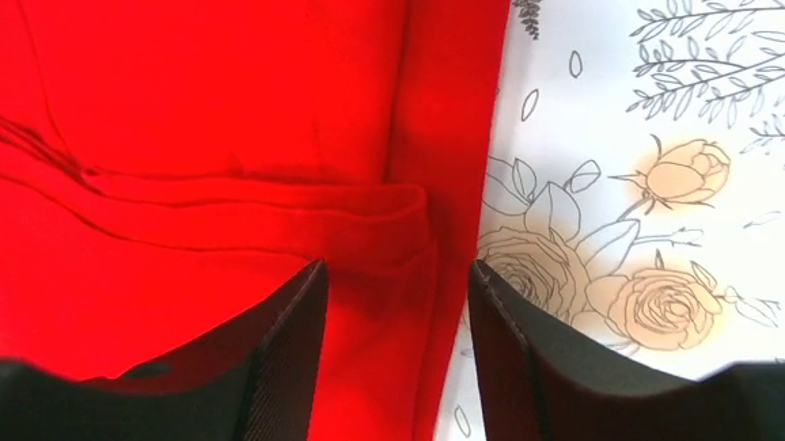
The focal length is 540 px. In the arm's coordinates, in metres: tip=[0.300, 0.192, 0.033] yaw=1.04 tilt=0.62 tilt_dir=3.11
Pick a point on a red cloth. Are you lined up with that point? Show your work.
Red cloth: pixel (232, 72)
Spot straight below the gripper: (405, 260)
Offset right in the picture ≈ -0.053 m
Offset up in the picture ≈ 0.052 m
Picture right, in the arm's axes = (cos(yaw), sin(yaw)) = (cos(1.04), sin(1.04)) = (0.506, 0.862)
Picture up, in the arm's axes = (-sin(yaw), cos(yaw)) = (-0.862, 0.506)
Move = offset right × picture right + offset up × picture up = -0.053 × (0.506, 0.862) + 0.052 × (-0.862, 0.506) = (-0.072, -0.019) m
New position = tip + move = (0.300, 0.192) + (-0.072, -0.019) = (0.228, 0.173) m
Length of the move = √((-0.072)² + (-0.019)²) = 0.074 m
Lined up (within 0.02 m)? 0.074 ≥ 0.02, so no
